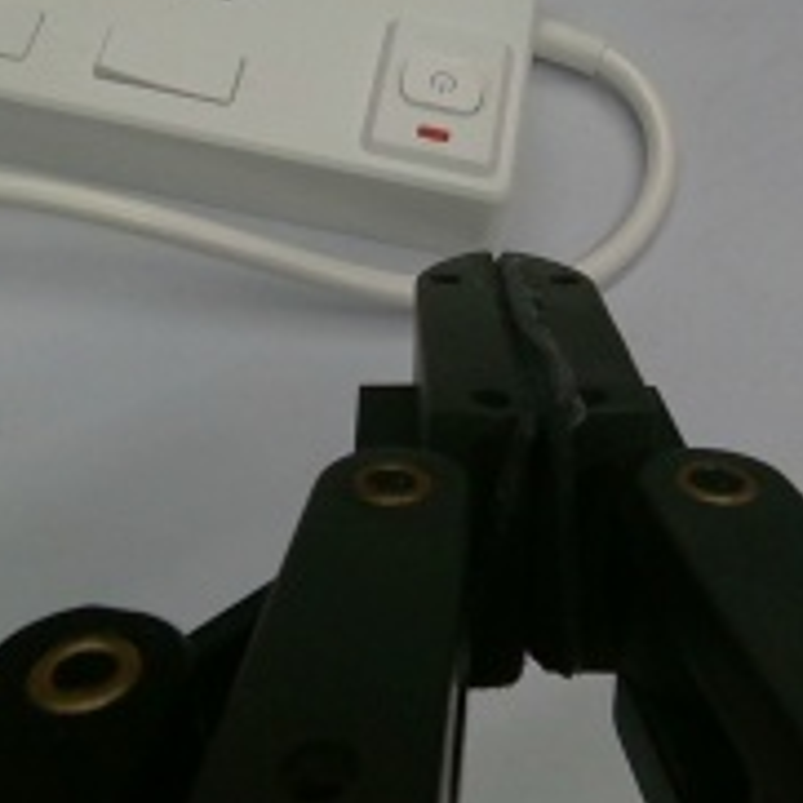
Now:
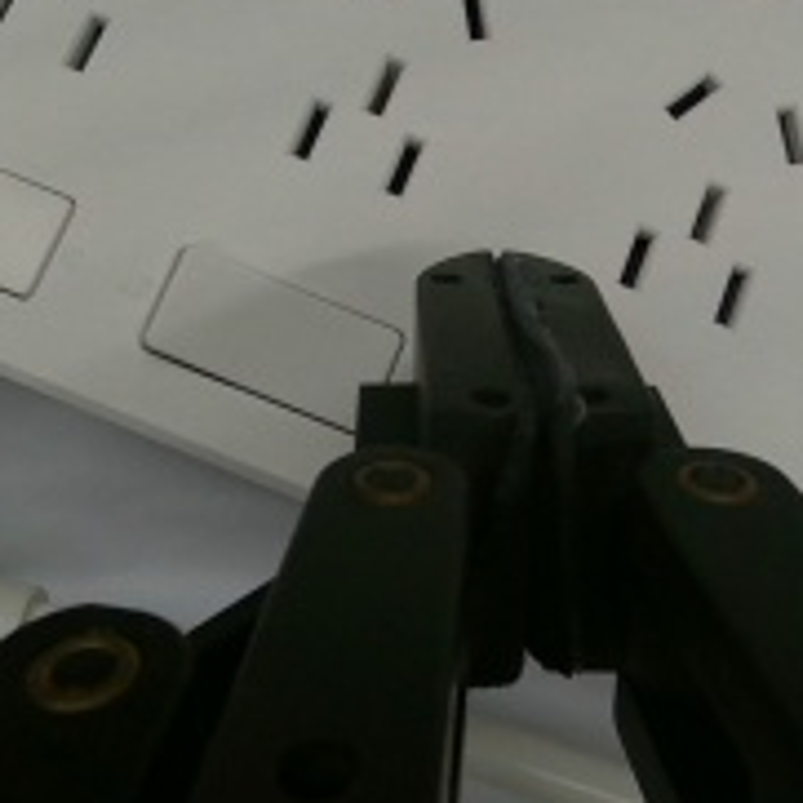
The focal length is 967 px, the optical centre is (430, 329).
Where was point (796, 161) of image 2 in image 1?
out of view
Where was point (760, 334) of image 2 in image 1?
[248, 0]
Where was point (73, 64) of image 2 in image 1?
out of view
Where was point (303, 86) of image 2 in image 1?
out of view
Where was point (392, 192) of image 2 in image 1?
out of view
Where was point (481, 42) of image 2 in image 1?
out of view
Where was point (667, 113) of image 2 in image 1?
out of view
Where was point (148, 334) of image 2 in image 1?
out of view
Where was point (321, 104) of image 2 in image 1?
out of view
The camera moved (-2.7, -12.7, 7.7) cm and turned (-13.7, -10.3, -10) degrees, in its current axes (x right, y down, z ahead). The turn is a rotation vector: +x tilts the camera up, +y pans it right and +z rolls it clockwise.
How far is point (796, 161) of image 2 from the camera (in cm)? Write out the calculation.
Same point in image 1: out of view, so can't triangulate
Depth by eye: about 12.4 cm
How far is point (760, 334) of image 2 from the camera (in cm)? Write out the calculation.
Same point in image 1: (248, 0)
Lens distortion: small
Corrected for the turn = (248, 0) rotated by (13.7, 10.3, 10) degrees = (500, -295)
Disparity in y = -295 - 334 = -629 px
Pixels from centre = -295 - 329 = -624 px
Depth = (focal length * move down - pixels from centre * move ahead) / disparity = (967 * (-12.7) - (-624) * 7.7) / (-629) = (-12280.9 - (-4804.8)) / (-629) = -7476.1 / (-629) = 11.9 cm
